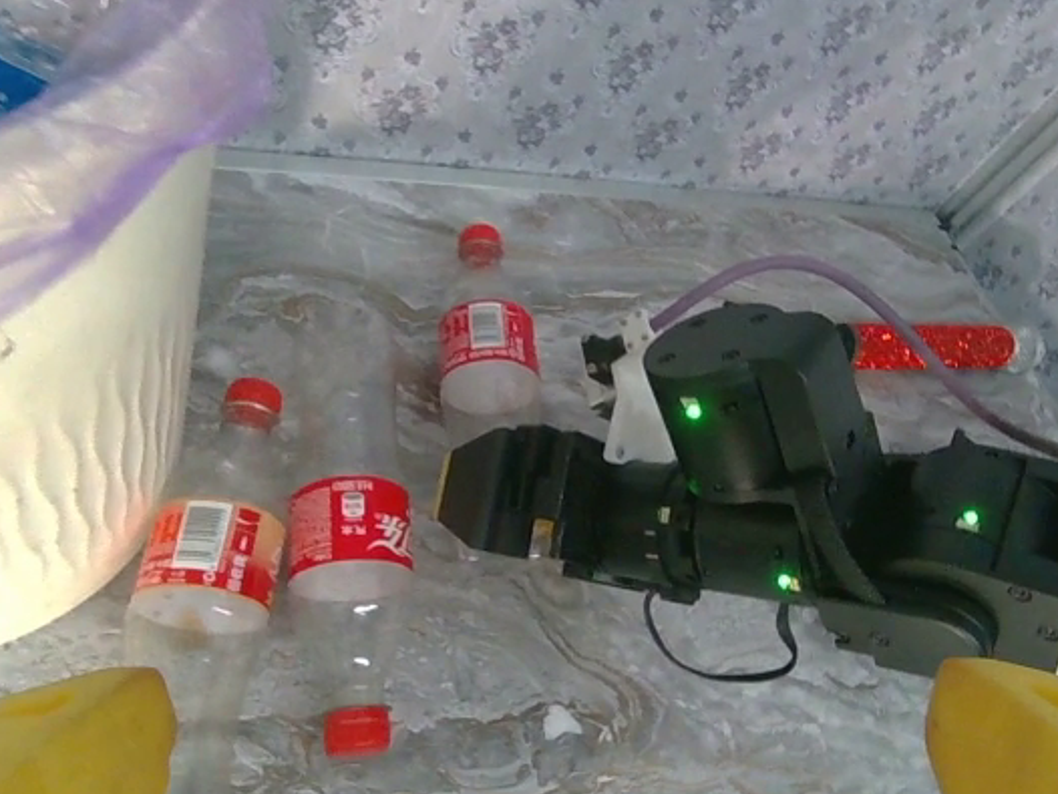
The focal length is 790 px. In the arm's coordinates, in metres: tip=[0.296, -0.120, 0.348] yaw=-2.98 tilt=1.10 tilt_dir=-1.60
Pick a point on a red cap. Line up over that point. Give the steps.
Red cap: pixel (357, 732)
Going straight down, the gripper lands: below the image
Error right in the image ~ 0.014 m
Error up in the image ~ 0.063 m
Image right, in the arm's axes = (cos(yaw), sin(yaw)) = (cos(-2.98), sin(-2.98)) = (-0.987, -0.161)
Image up, in the arm's axes = (-sin(yaw), cos(yaw)) = (0.161, -0.987)
Move = error right * image right + error up * image up = 0.014 * (-0.987, -0.161) + 0.063 * (0.161, -0.987) = (-0.004, -0.064) m
New position = tip + move = (0.296, -0.120) + (-0.004, -0.064) = (0.292, -0.184) m
Distance to move = sqrt((-0.004)**2 + (-0.064)**2) = 0.064 m
Lined up before moving (within 0.02 m)? 0.064 >= 0.02, so no
